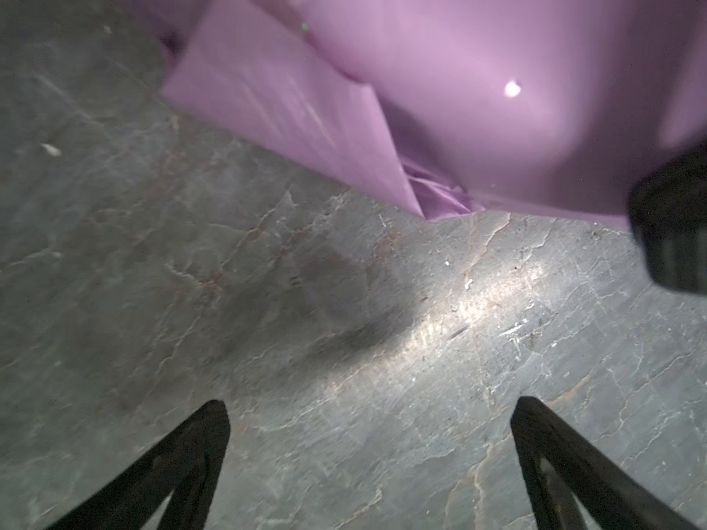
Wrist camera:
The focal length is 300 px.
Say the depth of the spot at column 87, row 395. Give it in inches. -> 4.6 in
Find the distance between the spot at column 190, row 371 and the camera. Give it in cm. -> 12.1 cm
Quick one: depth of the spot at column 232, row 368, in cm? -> 12.3 cm
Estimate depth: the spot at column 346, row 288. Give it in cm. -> 12.5 cm
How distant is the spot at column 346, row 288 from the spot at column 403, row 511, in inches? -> 4.3 in
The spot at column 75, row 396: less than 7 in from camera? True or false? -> True
